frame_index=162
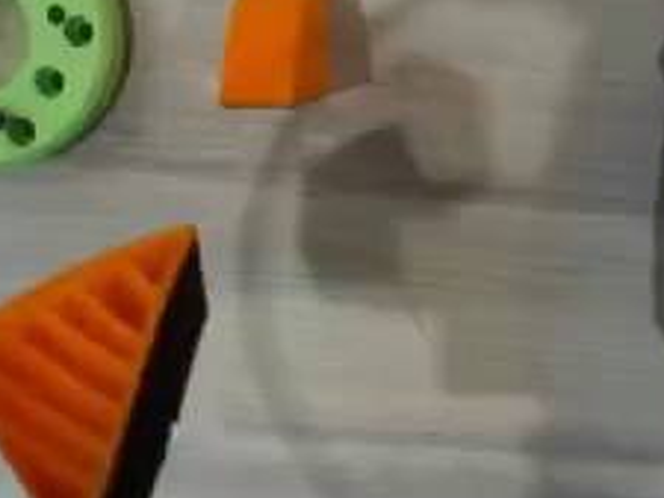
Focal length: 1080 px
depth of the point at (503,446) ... 15.1 in
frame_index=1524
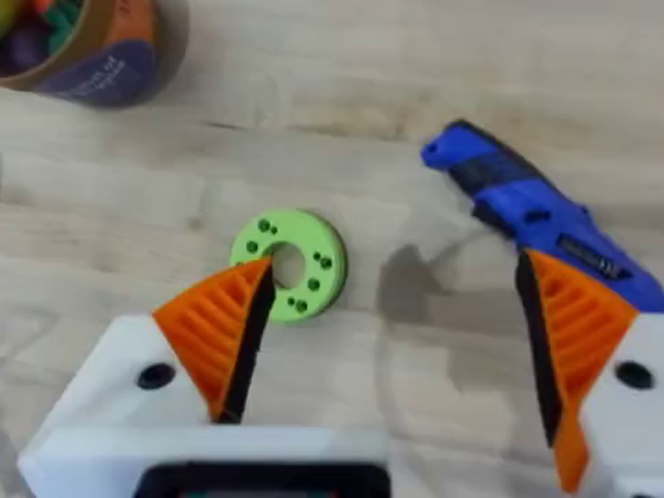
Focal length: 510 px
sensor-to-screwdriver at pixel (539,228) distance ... 12.6 in
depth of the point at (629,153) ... 13.3 in
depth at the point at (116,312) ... 17.9 in
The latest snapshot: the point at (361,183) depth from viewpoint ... 15.5 in
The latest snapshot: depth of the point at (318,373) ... 15.8 in
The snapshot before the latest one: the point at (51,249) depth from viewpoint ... 15.3 in
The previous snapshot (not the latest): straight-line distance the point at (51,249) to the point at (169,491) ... 3.8 in
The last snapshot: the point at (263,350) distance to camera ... 16.3 in
